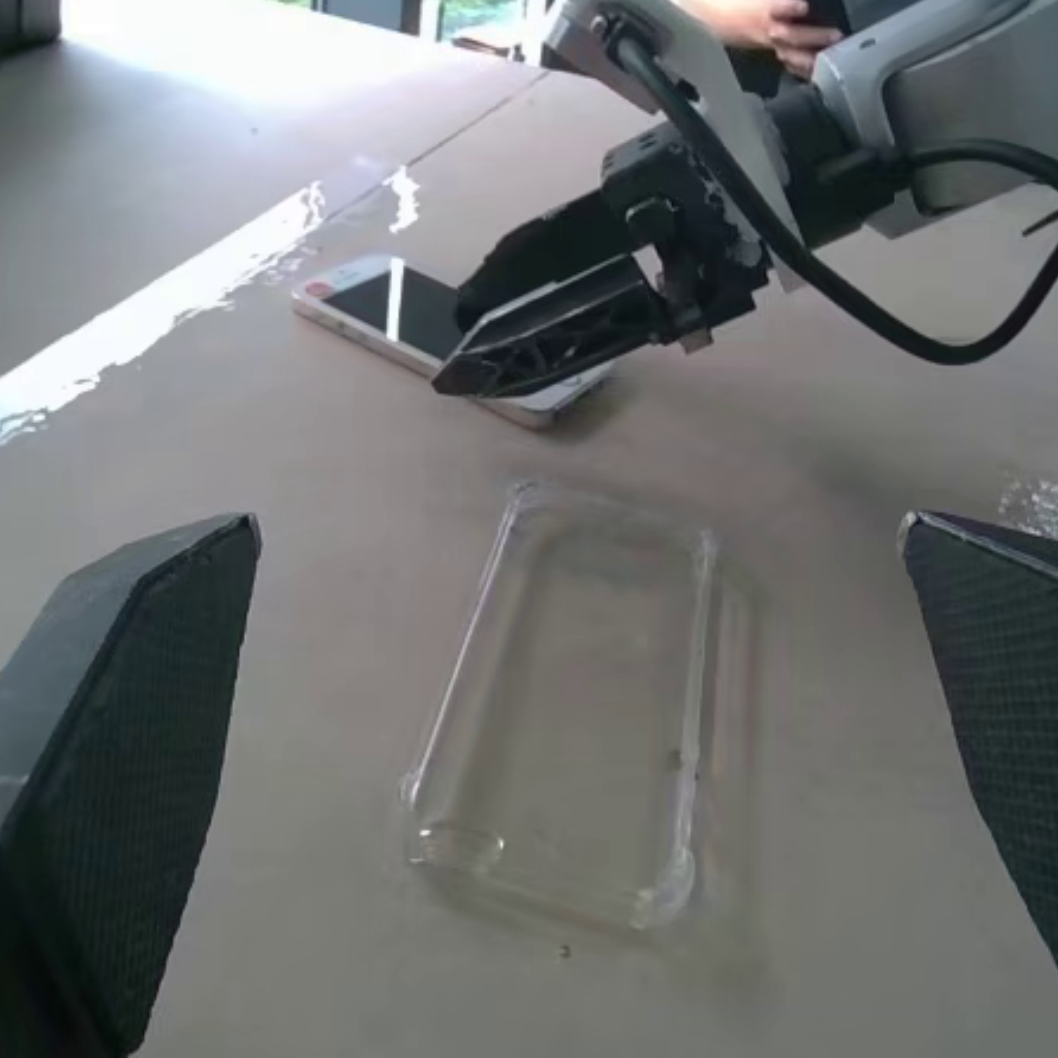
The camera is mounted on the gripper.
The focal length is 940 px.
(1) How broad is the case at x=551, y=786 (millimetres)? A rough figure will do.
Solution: 58
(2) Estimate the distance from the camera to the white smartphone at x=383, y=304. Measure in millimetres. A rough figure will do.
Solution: 342
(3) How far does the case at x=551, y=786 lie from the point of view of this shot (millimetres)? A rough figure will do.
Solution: 198
